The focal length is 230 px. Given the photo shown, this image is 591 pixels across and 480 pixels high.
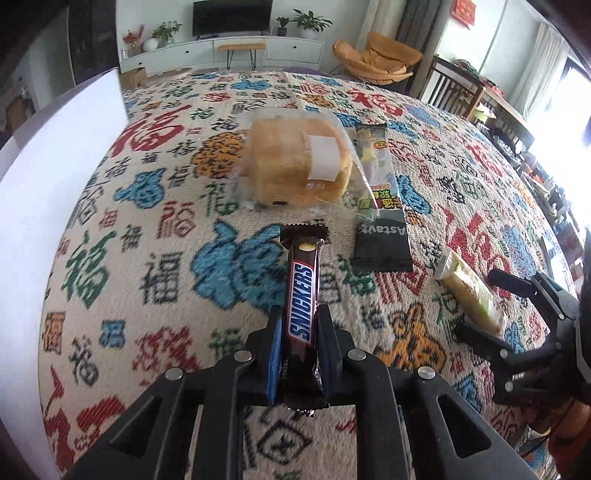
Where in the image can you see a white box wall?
(55, 177)

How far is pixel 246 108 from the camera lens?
0.857 feet

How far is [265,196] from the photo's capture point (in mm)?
157

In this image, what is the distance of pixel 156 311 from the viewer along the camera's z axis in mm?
122

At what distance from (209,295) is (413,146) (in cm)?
32.3

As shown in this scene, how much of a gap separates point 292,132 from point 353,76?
88.72 inches

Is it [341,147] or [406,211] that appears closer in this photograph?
[341,147]

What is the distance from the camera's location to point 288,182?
0.485 feet

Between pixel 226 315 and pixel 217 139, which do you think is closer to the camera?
pixel 226 315

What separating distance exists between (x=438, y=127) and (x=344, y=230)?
41.6 centimetres

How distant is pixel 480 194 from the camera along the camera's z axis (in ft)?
0.834

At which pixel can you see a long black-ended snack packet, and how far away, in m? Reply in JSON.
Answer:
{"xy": [381, 207], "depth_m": 0.171}

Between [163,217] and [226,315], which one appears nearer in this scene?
[226,315]

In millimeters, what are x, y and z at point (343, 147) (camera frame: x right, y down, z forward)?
(32, -76, 147)

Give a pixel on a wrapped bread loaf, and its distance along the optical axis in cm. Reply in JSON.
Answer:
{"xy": [296, 163], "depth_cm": 13.9}

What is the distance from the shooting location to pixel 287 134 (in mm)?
144

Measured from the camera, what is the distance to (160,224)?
0.504ft

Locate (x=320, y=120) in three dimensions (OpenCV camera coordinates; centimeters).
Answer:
(1.7, -10.8, 16.1)

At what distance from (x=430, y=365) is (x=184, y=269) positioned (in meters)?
0.184

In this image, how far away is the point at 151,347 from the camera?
0.362 feet
